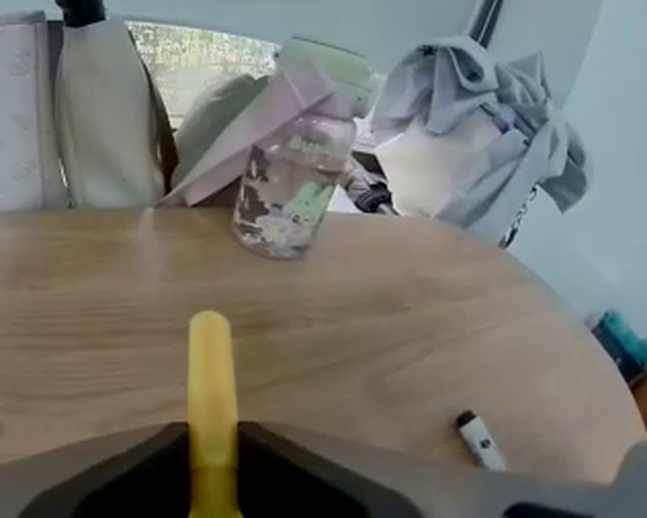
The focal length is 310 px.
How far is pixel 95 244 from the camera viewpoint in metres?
0.20

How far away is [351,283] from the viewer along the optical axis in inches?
11.64

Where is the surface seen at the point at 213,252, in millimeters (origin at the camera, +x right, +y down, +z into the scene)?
(-92, -6, 253)

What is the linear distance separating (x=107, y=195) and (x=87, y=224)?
5.7cm

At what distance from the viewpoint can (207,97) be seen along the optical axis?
366 millimetres

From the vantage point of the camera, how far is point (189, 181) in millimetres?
270

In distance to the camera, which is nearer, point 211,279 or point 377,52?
point 211,279

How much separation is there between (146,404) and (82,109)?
249mm

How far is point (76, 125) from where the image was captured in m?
0.21

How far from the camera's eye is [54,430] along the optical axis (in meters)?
0.10

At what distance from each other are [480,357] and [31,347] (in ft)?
1.17

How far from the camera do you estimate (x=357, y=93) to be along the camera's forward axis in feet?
0.70

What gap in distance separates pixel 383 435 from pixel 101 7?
0.35 meters

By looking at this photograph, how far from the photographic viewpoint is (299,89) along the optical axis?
194mm

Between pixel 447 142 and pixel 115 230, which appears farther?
pixel 447 142

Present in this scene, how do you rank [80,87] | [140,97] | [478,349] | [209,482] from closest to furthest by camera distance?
[209,482] → [80,87] → [140,97] → [478,349]

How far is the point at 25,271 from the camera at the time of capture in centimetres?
15.4

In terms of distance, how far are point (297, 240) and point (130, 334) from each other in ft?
0.52

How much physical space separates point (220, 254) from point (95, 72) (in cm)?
18.8

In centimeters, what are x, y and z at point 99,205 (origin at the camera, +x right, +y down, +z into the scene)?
(-22.8, -6.1, 26.3)

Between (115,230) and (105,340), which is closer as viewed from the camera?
(105,340)

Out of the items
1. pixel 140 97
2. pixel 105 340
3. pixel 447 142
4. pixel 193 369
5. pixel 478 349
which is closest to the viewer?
pixel 193 369

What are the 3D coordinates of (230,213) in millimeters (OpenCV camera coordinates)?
(-95, -48, 312)
